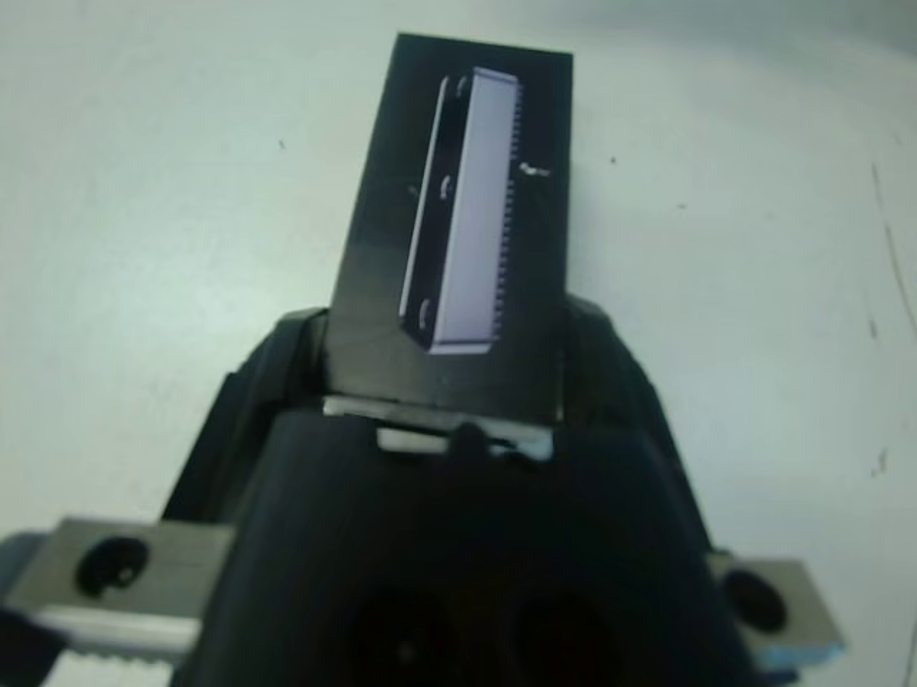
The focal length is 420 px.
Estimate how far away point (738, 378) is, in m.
0.144
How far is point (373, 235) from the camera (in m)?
0.103
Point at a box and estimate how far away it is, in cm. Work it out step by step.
Pixel: (447, 314)
Endpoints: (354, 214), (564, 241)
Apparent size = √((564 - 354)² + (241 - 214)²) = 212 px
Actual size ≈ 5.2 cm
Distance from the camera = focal length · actual size / apparent size = 420 · 5.2 / 212 = 10.3 cm
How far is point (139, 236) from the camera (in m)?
0.142
